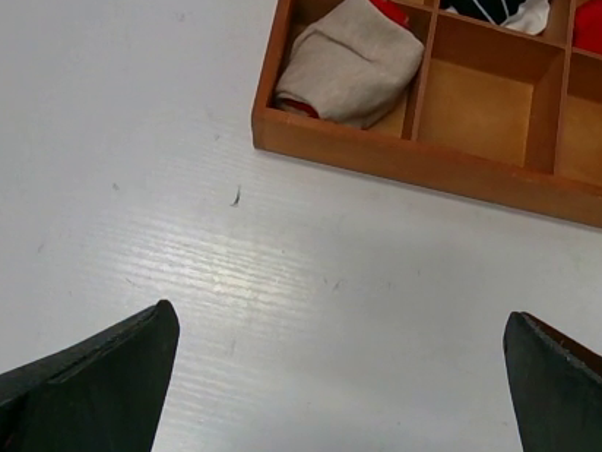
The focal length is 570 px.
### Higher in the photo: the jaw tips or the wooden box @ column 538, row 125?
the wooden box @ column 538, row 125

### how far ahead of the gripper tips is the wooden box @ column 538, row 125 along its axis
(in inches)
around 8.4 inches

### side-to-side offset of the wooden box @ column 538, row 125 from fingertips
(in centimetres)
11.4 centimetres to the right

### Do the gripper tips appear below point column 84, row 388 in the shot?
no

